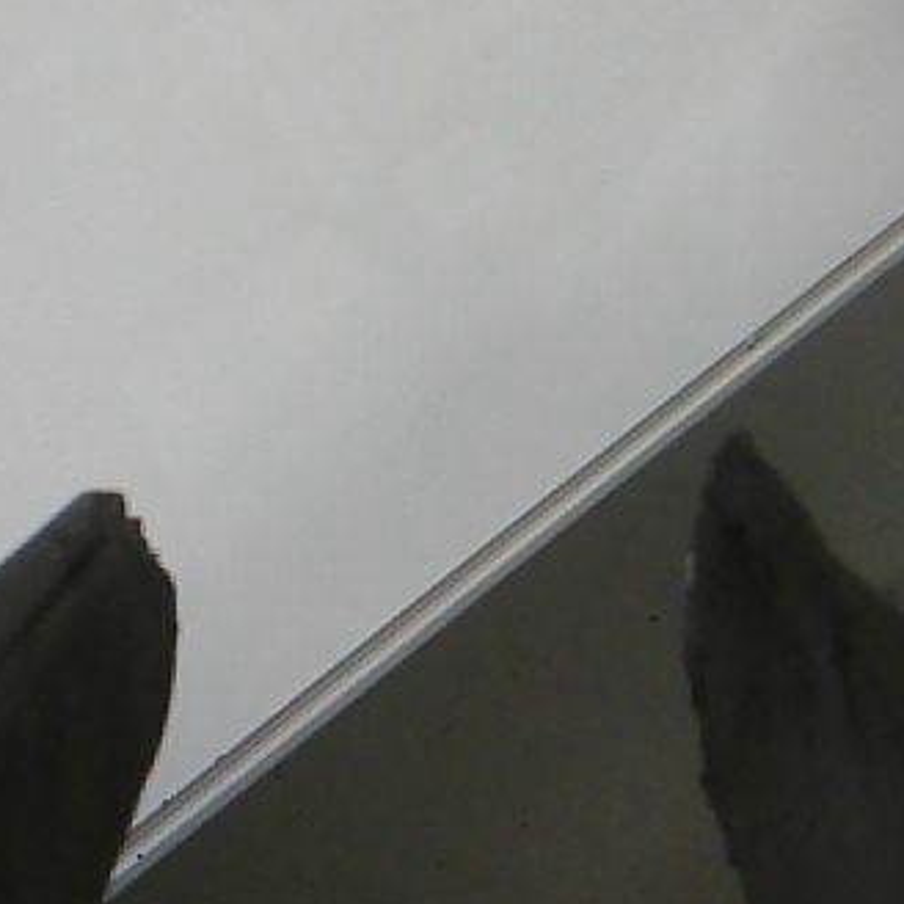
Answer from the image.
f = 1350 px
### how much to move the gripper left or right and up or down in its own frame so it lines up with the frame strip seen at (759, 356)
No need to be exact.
Right: 12 centimetres; down: 12 centimetres

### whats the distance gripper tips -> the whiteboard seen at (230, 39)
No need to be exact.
Approximately 28 centimetres

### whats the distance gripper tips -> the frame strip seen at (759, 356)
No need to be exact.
Approximately 39 centimetres

